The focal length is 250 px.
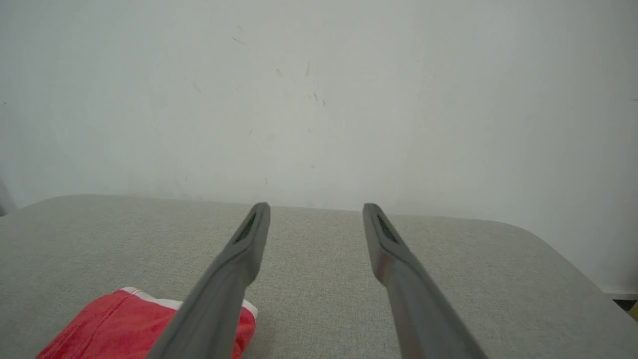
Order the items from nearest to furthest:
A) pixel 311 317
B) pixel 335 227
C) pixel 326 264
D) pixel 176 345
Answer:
pixel 176 345 → pixel 311 317 → pixel 326 264 → pixel 335 227

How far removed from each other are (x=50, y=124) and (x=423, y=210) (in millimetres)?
1035

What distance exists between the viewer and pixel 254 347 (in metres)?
0.21

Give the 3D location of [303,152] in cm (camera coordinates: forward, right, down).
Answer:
(59.7, -3.9, -11.1)

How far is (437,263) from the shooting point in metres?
0.33

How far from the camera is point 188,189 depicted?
671 mm

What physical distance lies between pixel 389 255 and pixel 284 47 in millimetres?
563

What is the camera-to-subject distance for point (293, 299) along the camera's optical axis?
26.2 cm

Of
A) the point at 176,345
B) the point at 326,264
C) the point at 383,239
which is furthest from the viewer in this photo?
the point at 326,264

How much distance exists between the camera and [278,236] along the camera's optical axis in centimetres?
39.6

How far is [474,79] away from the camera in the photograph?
49.4cm

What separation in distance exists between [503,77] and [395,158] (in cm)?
26.1

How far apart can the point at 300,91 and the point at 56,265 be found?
0.51 meters

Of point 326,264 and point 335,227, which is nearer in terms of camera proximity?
point 326,264

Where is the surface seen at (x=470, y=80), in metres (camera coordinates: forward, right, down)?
(0.496, 0.308, -0.242)

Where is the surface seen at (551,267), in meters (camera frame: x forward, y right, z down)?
(0.332, 0.322, 0.096)

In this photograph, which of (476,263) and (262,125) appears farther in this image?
(262,125)

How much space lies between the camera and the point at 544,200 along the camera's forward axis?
560 millimetres

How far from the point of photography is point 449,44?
0.48 m

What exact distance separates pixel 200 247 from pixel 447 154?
53.2cm

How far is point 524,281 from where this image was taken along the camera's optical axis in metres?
0.30

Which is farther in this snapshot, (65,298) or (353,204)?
(353,204)

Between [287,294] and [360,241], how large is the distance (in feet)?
0.51
